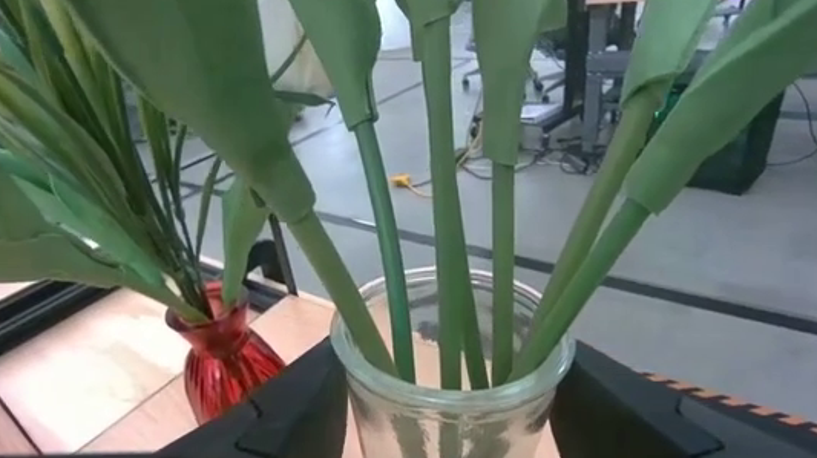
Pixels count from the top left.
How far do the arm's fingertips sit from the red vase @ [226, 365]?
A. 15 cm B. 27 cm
A
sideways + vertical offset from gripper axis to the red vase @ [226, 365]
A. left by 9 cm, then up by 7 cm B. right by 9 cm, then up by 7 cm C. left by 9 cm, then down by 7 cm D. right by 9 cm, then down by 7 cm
C
